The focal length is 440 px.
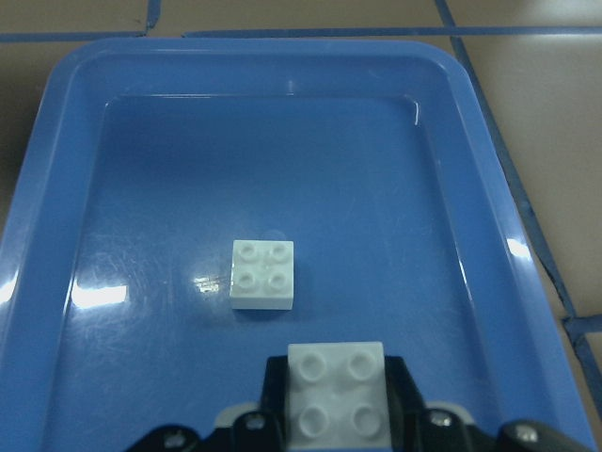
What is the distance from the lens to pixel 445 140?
0.285 meters

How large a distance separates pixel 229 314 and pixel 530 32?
1.108 feet

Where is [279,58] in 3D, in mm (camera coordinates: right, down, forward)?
(-15, -110, 289)

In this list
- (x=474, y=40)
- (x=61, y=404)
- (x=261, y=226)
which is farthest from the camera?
(x=474, y=40)

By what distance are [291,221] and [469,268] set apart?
0.106 meters

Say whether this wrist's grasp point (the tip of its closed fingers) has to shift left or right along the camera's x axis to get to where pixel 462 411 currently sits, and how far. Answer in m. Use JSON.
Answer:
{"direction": "right", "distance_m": 0.066}

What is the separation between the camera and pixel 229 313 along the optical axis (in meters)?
0.231

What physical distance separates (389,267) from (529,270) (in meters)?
0.071

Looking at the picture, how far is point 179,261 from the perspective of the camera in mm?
243

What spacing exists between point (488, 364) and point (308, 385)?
5.07 inches

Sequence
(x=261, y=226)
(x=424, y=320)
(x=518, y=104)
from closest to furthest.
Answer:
(x=424, y=320) < (x=261, y=226) < (x=518, y=104)

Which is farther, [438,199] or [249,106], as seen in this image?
[249,106]

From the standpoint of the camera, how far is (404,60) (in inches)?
11.71

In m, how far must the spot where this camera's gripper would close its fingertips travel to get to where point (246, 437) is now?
0.059

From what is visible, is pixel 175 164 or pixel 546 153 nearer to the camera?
pixel 175 164

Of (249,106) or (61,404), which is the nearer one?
(61,404)

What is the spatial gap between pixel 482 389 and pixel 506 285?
2.13 inches

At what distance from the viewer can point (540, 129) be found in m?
0.313

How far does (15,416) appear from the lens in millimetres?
188

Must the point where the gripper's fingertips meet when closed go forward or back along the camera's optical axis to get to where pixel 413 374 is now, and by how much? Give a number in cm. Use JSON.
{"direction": "forward", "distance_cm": 6.3}

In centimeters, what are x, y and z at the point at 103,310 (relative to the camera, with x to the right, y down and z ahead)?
(-10.3, 4.4, 22.7)

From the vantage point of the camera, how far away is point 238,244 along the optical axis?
0.229 m

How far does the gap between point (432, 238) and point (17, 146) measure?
26.4cm

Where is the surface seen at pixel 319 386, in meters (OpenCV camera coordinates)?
(0.005, 0.052, 0.142)

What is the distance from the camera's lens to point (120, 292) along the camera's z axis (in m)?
0.232

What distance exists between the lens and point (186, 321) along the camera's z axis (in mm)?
227

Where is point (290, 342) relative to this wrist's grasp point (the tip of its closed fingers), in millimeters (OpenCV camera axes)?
(-18, 2, 66)
